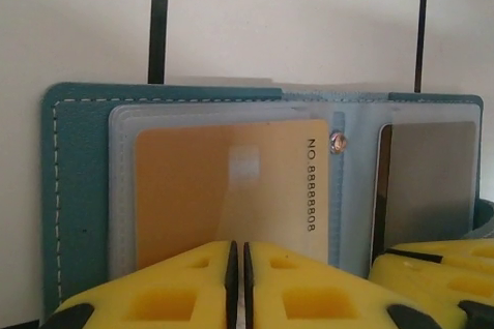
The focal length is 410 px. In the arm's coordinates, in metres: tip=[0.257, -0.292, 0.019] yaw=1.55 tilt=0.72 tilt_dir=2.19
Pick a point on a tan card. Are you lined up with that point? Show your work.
Tan card: at (216, 191)
Spot straight below the gripper: (213, 244)
Offset right in the picture ≈ -0.003 m
Offset up in the picture ≈ 0.016 m
Picture right, in the arm's axes = (cos(yaw), sin(yaw)) = (cos(1.55), sin(1.55)) = (0.021, 1.000)
Picture up, in the arm's axes = (-sin(yaw), cos(yaw)) = (-1.000, 0.021)
Move = offset right × picture right + offset up × picture up = -0.003 × (0.021, 1.000) + 0.016 × (-1.000, 0.021) = (-0.016, -0.003) m
New position = tip + move = (0.257, -0.292) + (-0.016, -0.003) = (0.241, -0.295) m
Length of the move = √((-0.016)² + (-0.003)²) = 0.016 m
Lined up (within 0.02 m)? 0.016 < 0.02, so yes
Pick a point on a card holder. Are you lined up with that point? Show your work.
Card holder: at (76, 203)
Spot straight below the gripper: (213, 244)
Offset right in the picture ≈ -0.033 m
Offset up in the picture ≈ 0.016 m
Picture right, in the arm's axes = (cos(yaw), sin(yaw)) = (cos(1.55), sin(1.55)) = (0.021, 1.000)
Picture up, in the arm's axes = (-sin(yaw), cos(yaw)) = (-1.000, 0.021)
Move = offset right × picture right + offset up × picture up = -0.033 × (0.021, 1.000) + 0.016 × (-1.000, 0.021) = (-0.017, -0.033) m
New position = tip + move = (0.257, -0.292) + (-0.017, -0.033) = (0.240, -0.325) m
Length of the move = √((-0.017)² + (-0.033)²) = 0.037 m
Lined up (within 0.02 m)? 0.037 ≥ 0.02, so no
